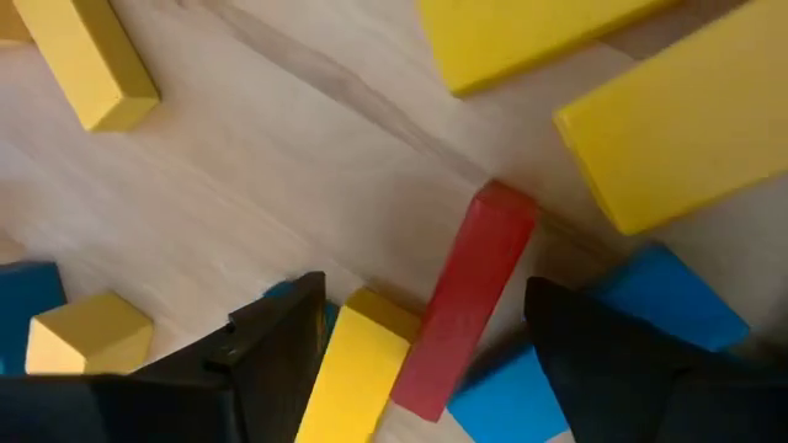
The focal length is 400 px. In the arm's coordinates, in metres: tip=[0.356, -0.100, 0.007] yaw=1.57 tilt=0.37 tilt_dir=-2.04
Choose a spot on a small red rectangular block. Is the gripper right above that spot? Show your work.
Small red rectangular block: at (468, 295)
Going straight down, the gripper lands at: (433, 294)
Gap right in the image ≈ 0.011 m
Gap up in the image ≈ 0.005 m
Image right, in the arm's axes = (cos(yaw), sin(yaw)) = (cos(1.57), sin(1.57)) = (0.001, 1.000)
Image up, in the arm's axes = (-sin(yaw), cos(yaw)) = (-1.000, 0.001)
Move = gap right × image right + gap up × image up = 0.011 × (0.001, 1.000) + 0.005 × (-1.000, 0.001) = (-0.005, 0.011) m
Goal = tip + move = (0.356, -0.100) + (-0.005, 0.011) = (0.351, -0.089) m
Length of the move = √((-0.005)² + 0.011²) = 0.012 m
Lined up (within 0.02 m)? 0.012 < 0.02, so yes
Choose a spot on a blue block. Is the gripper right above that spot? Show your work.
Blue block: at (640, 307)
Going straight down, the gripper lands at: (433, 294)
Gap right in the image ≈ 0.050 m
Gap up in the image ≈ 0.002 m
Image right, in the arm's axes = (cos(yaw), sin(yaw)) = (cos(1.57), sin(1.57)) = (0.001, 1.000)
Image up, in the arm's axes = (-sin(yaw), cos(yaw)) = (-1.000, 0.001)
Move = gap right × image right + gap up × image up = 0.050 × (0.001, 1.000) + 0.002 × (-1.000, 0.001) = (-0.002, 0.050) m
Goal = tip + move = (0.356, -0.100) + (-0.002, 0.050) = (0.354, -0.050) m
Length of the move = √((-0.002)² + 0.050²) = 0.050 m
Lined up (within 0.02 m)? 0.050 ≥ 0.02, so no
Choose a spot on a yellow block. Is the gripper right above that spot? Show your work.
Yellow block: at (351, 368)
Going straight down, the gripper lands at: (433, 294)
Gap right in the image ≈ -0.027 m
Gap up in the image ≈ -0.028 m
Image right, in the arm's axes = (cos(yaw), sin(yaw)) = (cos(1.57), sin(1.57)) = (0.001, 1.000)
Image up, in the arm's axes = (-sin(yaw), cos(yaw)) = (-1.000, 0.001)
Move = gap right × image right + gap up × image up = -0.027 × (0.001, 1.000) + (-0.028) × (-1.000, 0.001) = (0.028, -0.027) m
Goal = tip + move = (0.356, -0.100) + (0.028, -0.027) = (0.384, -0.127) m
Length of the move = √(0.028² + (-0.027)²) = 0.039 m
Lined up (within 0.02 m)? 0.039 ≥ 0.02, so no
